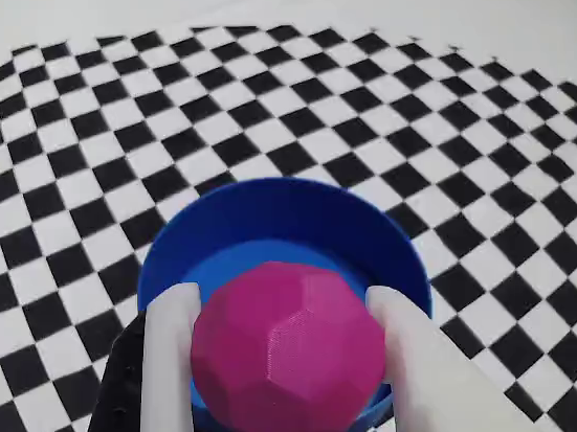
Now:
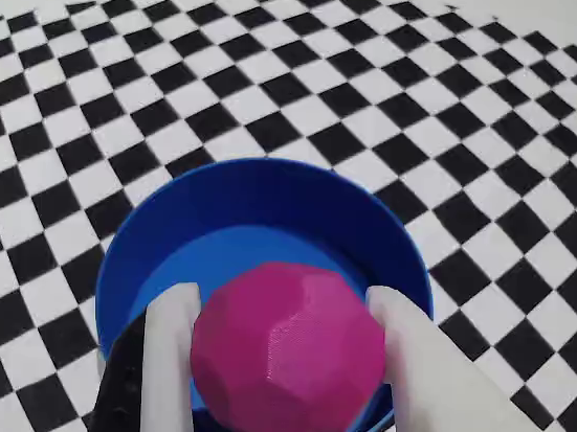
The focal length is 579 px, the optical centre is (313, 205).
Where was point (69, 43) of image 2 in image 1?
[102, 73]
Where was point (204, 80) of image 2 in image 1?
[229, 112]
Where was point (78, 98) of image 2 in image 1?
[111, 124]
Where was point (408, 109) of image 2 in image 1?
[413, 141]
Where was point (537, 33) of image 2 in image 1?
[533, 72]
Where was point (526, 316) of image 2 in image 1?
[517, 322]
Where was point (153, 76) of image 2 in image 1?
[181, 107]
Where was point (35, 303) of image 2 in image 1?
[72, 304]
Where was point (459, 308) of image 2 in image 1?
[456, 313]
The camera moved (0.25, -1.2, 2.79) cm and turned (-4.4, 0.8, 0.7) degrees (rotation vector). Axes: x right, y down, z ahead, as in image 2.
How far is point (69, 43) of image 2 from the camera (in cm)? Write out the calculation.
Match in image 1: (102, 73)
Lens distortion: too large to triangulate
Estimated depth ≈ 28.3 cm
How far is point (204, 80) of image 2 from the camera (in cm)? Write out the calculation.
Match in image 1: (229, 112)
Lens distortion: too large to triangulate
Estimated depth ≈ 27.0 cm
